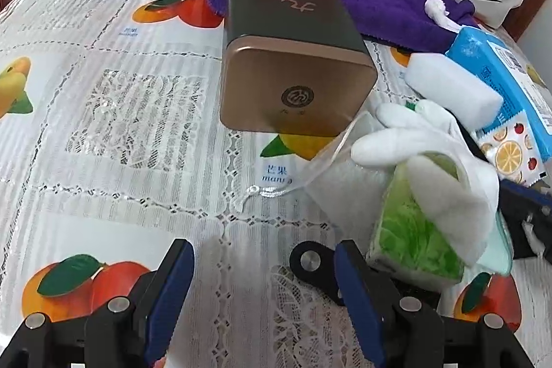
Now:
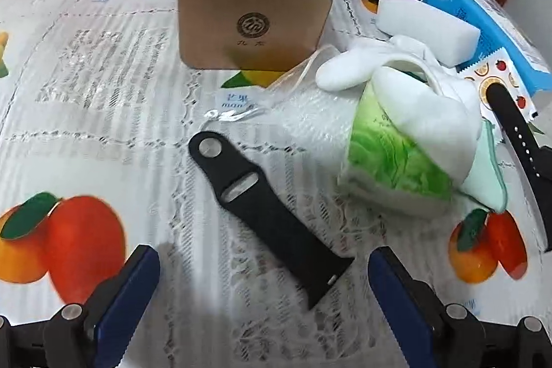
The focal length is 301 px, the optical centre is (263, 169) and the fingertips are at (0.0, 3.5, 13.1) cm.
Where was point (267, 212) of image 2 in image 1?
[305, 285]
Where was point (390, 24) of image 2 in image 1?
[419, 83]
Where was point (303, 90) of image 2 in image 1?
[339, 164]
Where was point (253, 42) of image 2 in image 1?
[296, 112]
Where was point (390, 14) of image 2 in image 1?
[419, 73]
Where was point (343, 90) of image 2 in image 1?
[375, 167]
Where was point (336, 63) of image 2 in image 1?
[372, 142]
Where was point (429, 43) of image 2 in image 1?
[454, 109]
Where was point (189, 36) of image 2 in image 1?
[232, 102]
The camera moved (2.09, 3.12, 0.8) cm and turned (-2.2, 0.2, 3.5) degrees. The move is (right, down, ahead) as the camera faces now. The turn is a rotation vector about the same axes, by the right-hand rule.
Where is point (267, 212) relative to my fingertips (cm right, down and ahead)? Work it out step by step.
Same point in image 1: (305, 285)
Lens distortion: too large to triangulate
Estimated depth ≈ 13.2 cm
Right of the camera = (x − centre x) × depth / focal length = (267 − 263) × 13.2 / 301 = 0.2 cm
Down from the camera = (y − centre y) × depth / focal length = (212 − 169) × 13.2 / 301 = 1.9 cm
Offset = (right, down, depth) − fingertips = (0.2, 1.9, 13.2) − (0.0, 3.5, 13.1) = (0.2, -1.6, 0.1) cm
Between the fingers? maybe
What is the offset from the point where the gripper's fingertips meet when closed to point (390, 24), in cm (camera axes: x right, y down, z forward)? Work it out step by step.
Same point in image 1: (419, 83)
Lens distortion: too large to triangulate
Estimated depth ≈ 21.5 cm
Right of the camera ≈ 10.6 cm
Down from the camera ≈ -12.1 cm
Offset = (right, down, depth) − fingertips = (10.6, -12.1, 21.5) − (0.0, 3.5, 13.1) = (10.6, -15.6, 8.4) cm
Between the fingers? no
